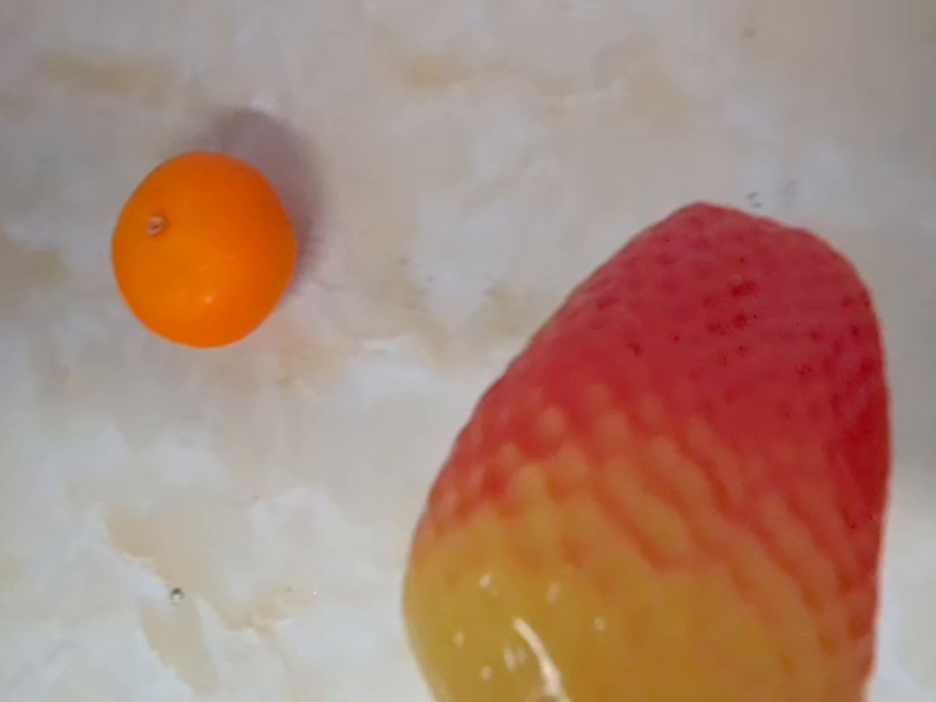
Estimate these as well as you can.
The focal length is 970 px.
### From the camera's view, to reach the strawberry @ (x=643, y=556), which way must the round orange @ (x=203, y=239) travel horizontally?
right

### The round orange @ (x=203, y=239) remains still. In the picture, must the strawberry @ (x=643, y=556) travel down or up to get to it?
up

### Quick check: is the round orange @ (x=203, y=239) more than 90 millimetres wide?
No.

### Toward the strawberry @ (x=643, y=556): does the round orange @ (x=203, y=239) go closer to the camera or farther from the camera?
closer

